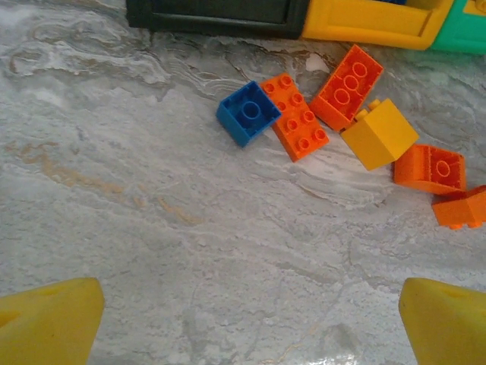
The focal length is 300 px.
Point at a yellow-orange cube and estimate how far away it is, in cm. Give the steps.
Pixel: (380, 133)
Endpoints: (360, 112), (397, 158)
Size in the image = sqrt((397 - 360)^2 + (158 - 112)^2) = 59 px
Physical size ≈ 4.3 cm
Depth = focal length * physical size / size in the image = 300 * 4.3 / 59 = 21.9 cm
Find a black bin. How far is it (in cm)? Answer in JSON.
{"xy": [213, 15], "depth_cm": 19.6}
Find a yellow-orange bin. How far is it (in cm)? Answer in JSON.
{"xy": [364, 18], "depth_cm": 22.2}
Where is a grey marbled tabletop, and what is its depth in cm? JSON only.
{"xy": [153, 229], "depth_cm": 18.8}
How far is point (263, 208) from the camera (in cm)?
21.0
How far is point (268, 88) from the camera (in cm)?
21.9
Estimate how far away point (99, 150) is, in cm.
19.0
